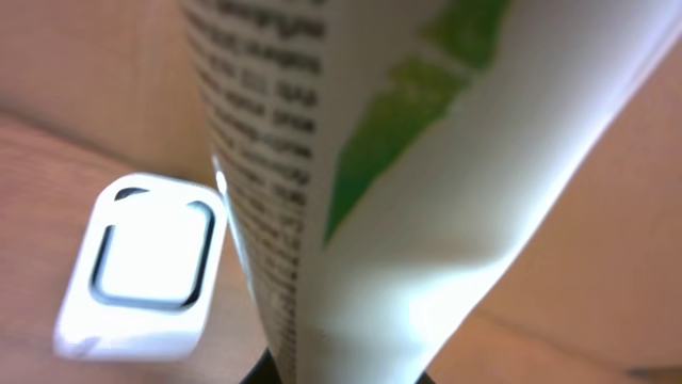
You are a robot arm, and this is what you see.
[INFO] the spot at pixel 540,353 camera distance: 0.49m
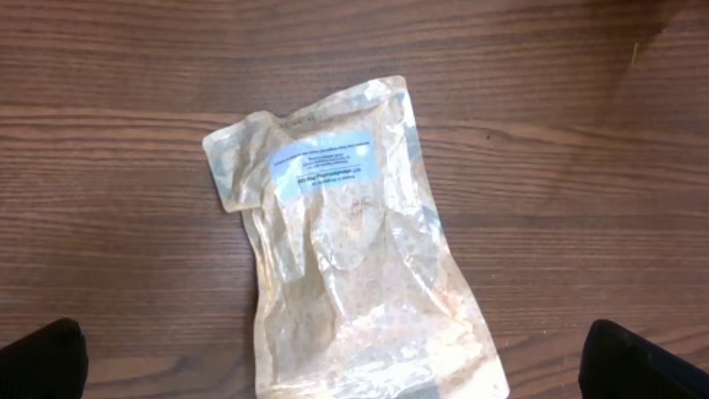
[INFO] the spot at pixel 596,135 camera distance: 0.40m
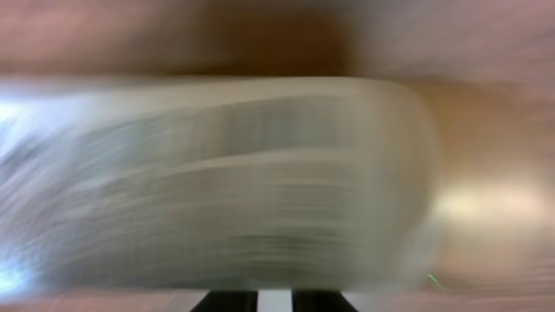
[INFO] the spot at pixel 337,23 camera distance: 0.08m
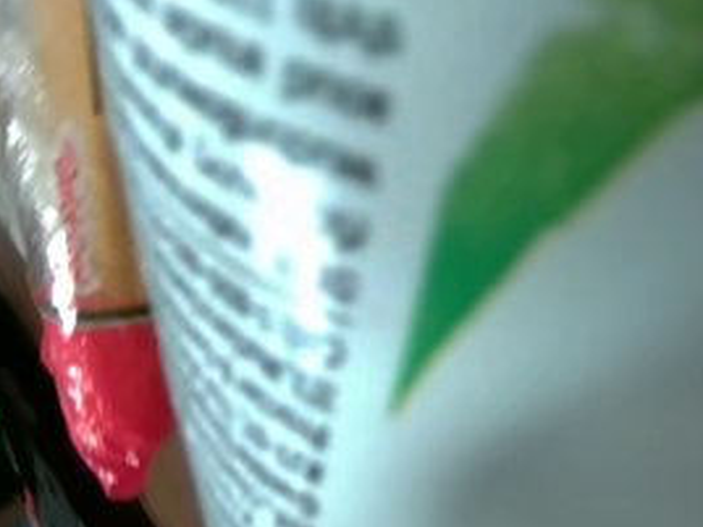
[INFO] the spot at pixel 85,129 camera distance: 0.22m
